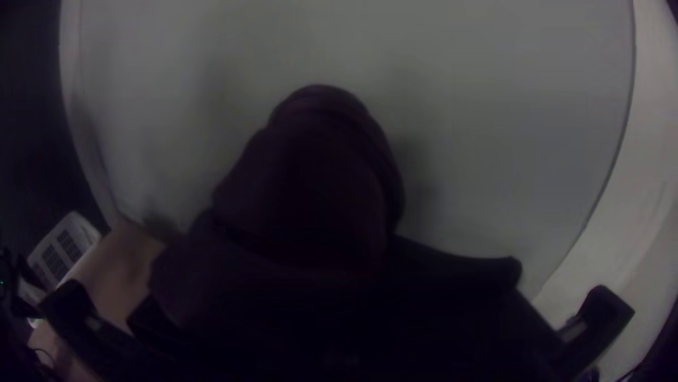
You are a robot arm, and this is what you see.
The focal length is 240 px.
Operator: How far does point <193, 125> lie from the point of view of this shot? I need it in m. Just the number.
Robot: 0.502
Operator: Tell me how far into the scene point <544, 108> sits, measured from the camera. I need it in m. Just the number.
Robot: 0.327
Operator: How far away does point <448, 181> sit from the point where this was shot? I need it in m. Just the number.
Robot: 0.437
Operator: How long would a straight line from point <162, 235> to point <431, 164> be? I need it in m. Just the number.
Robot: 0.822
